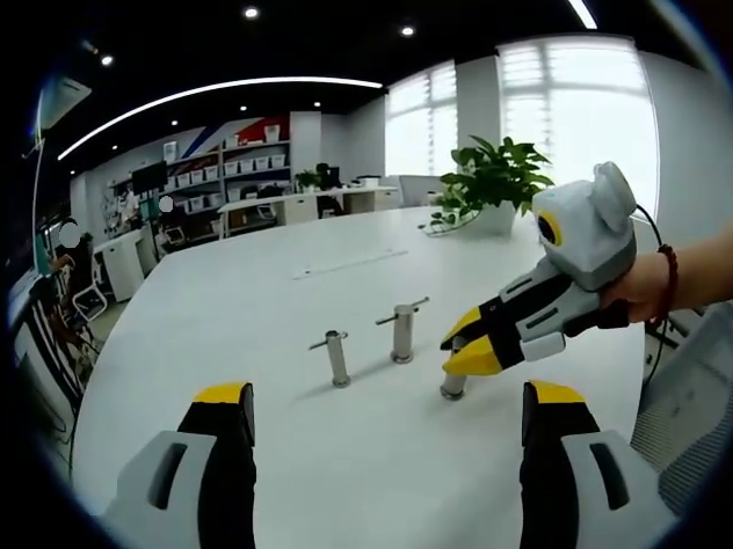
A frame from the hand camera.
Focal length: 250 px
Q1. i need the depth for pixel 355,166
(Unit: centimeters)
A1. Estimated at 527.0 cm.

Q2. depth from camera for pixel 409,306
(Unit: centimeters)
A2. Looks like 24.5 cm.

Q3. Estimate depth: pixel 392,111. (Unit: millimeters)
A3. 3824 mm.

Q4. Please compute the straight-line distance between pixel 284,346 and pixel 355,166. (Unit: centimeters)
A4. The distance is about 561.0 cm.

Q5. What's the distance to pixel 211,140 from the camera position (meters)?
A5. 3.909 m or so.

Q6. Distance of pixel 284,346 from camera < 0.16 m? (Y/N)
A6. N.

